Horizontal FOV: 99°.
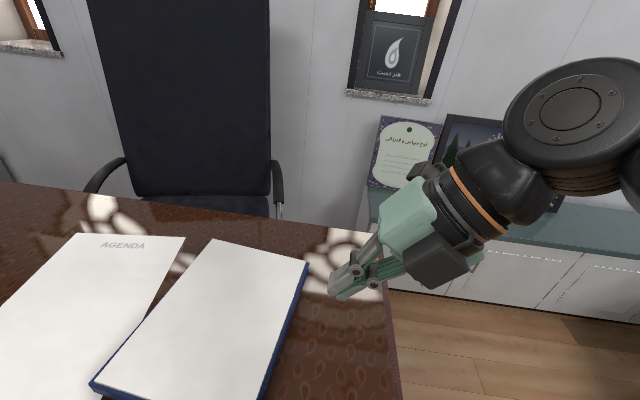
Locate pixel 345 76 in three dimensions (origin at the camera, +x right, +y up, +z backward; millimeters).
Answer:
(112, 541, -1196)

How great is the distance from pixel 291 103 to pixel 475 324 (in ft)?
4.55

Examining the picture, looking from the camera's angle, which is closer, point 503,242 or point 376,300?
point 376,300

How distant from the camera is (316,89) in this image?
123.7cm

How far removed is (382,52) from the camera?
3.901 feet

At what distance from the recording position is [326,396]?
0.36m

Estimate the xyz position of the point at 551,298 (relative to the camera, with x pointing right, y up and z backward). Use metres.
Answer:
(1.103, -0.469, -1.301)

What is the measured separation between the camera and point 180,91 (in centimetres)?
96.4

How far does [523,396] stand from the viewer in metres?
1.09

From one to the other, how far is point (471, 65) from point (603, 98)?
1200mm

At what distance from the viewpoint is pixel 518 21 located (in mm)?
1032

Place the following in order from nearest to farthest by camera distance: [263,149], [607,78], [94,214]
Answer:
1. [607,78]
2. [94,214]
3. [263,149]

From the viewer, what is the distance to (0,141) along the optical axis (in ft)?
5.12

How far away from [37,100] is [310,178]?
4.763 feet

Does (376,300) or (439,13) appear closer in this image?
(376,300)

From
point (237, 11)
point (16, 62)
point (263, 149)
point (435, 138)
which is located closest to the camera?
point (237, 11)

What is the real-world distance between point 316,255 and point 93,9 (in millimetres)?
989

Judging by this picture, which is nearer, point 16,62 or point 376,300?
point 376,300

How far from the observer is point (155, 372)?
1.101 feet

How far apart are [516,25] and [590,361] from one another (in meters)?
1.49

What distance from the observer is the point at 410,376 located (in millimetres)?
1107

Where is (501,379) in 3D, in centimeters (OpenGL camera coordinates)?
(75.2, -74.4, -113.2)

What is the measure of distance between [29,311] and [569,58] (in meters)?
1.73
